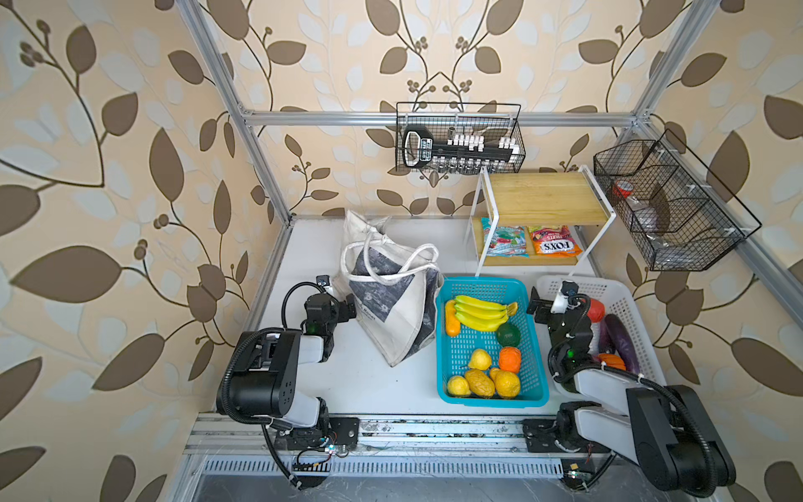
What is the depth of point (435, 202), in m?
1.22
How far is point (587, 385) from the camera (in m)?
0.60
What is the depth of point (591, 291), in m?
0.94
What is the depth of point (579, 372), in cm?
62.9
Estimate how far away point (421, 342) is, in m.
0.86
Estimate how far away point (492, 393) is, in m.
0.78
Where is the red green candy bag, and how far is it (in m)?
(507, 241), 0.904 m
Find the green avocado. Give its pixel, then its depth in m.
(508, 334), 0.856 m
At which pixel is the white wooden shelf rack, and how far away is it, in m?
(515, 198), 0.818 m
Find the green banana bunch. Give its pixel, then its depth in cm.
(474, 313), 91.6 cm
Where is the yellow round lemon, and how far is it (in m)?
(507, 383), 0.775 m
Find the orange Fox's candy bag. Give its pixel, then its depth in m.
(549, 242), 0.908 m
